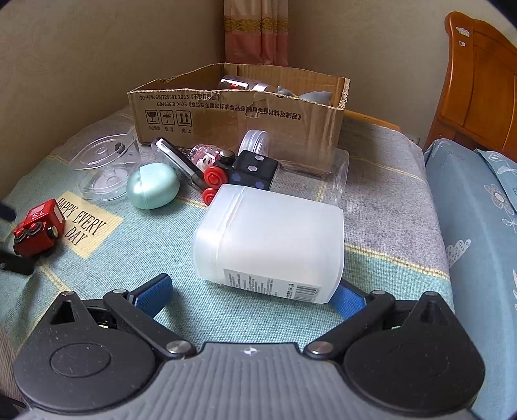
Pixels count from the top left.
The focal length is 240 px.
whats closer to the camera the brown cardboard box or the teal blanket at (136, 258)

The teal blanket

How wide do my fingers need to spread to hold the frosted white plastic jar?

3.2 inches

depth of the frosted white plastic jar

5.0 inches

